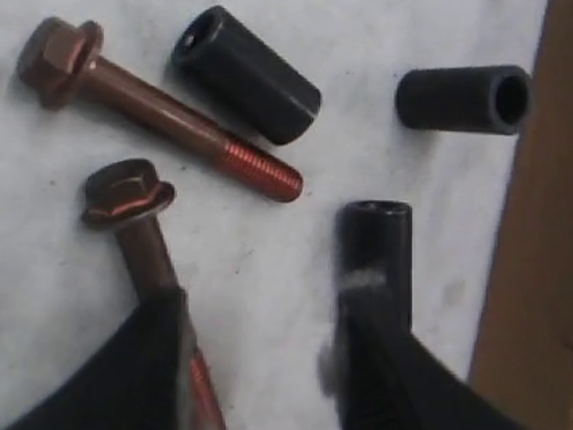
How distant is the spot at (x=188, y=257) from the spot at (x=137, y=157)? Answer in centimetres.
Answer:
2.8 cm.
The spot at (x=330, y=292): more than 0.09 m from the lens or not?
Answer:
Yes.
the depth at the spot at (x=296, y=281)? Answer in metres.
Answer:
0.179 m.
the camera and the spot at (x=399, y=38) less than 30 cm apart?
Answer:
Yes.
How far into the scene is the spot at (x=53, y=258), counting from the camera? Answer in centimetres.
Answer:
14.5 cm.
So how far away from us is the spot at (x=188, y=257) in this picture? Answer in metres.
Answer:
0.162 m.
